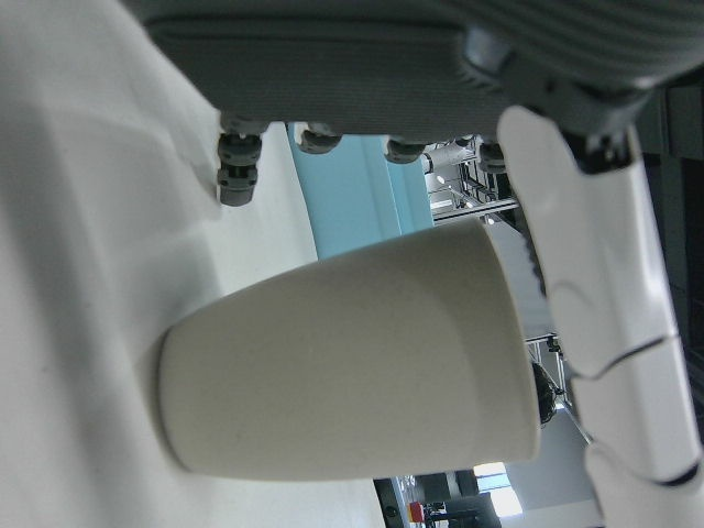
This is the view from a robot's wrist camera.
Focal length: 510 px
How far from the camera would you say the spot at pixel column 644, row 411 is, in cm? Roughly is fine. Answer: Its depth is about 8 centimetres.
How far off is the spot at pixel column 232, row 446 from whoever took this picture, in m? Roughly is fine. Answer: The spot at pixel column 232, row 446 sits about 0.11 metres away.
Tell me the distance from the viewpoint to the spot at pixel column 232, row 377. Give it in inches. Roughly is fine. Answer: It's 4 inches away.
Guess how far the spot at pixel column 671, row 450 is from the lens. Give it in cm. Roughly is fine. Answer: I'd say 8 centimetres.
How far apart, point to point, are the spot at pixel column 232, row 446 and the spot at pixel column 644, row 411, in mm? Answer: Close to 79 millimetres.
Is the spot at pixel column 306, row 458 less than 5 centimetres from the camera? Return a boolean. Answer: false
